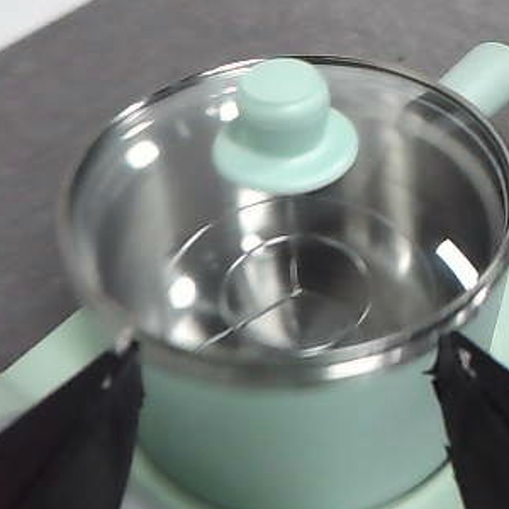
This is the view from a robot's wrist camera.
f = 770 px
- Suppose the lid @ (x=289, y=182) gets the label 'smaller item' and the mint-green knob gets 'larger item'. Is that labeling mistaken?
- Yes
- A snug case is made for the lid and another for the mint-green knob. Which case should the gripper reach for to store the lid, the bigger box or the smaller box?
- The bigger box
